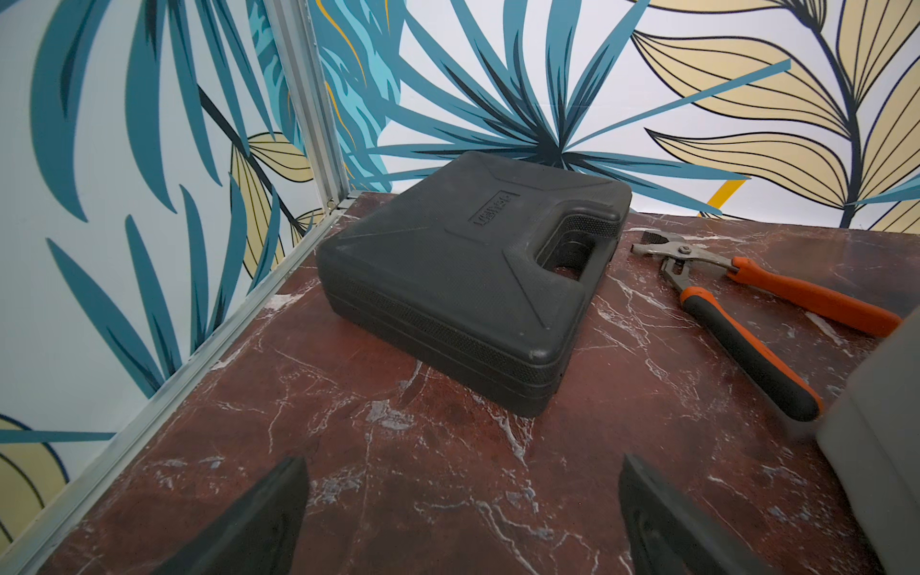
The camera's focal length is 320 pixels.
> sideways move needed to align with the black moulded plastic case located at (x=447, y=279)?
0.7 centimeters left
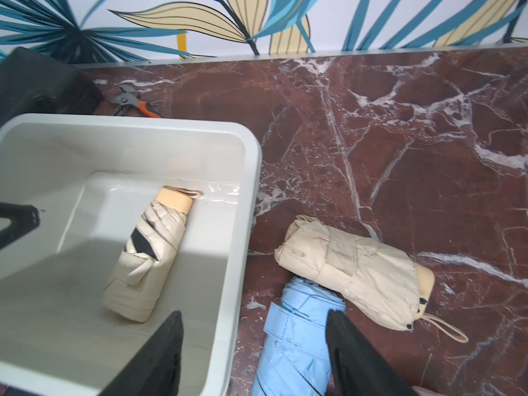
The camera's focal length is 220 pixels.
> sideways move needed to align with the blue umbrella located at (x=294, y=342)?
3.9 centimeters right
